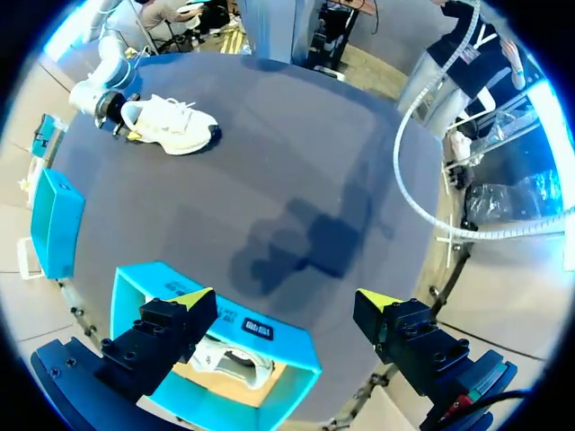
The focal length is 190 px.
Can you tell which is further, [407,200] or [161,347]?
[407,200]

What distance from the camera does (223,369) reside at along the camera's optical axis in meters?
0.251

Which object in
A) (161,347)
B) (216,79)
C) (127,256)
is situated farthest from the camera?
(216,79)

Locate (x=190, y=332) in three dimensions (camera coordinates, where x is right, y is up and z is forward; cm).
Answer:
(-4.4, -5.1, 6.7)

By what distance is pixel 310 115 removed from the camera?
0.413 metres

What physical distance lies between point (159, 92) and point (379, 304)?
0.727 m

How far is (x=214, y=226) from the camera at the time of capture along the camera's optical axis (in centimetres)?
37.3

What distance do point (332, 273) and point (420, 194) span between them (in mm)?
313

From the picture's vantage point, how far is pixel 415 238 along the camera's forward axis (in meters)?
0.393

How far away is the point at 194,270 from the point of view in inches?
14.17

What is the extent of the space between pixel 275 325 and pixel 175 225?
29.7cm

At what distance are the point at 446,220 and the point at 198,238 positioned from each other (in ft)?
5.978

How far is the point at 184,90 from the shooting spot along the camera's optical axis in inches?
16.12

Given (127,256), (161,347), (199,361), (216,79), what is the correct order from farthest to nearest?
(216,79) > (127,256) > (199,361) > (161,347)

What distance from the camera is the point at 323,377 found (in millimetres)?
344

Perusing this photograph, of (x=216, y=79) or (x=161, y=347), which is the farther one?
(x=216, y=79)

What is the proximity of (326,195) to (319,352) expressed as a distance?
35.7 centimetres

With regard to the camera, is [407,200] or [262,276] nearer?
[262,276]

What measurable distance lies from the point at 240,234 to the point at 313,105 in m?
0.361

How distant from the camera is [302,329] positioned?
355 mm

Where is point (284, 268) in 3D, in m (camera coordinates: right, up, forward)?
(-0.003, -0.098, 0.371)

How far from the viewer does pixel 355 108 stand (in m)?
0.424

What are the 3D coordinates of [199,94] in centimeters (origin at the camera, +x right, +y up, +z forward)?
(-24.5, 35.3, 40.8)
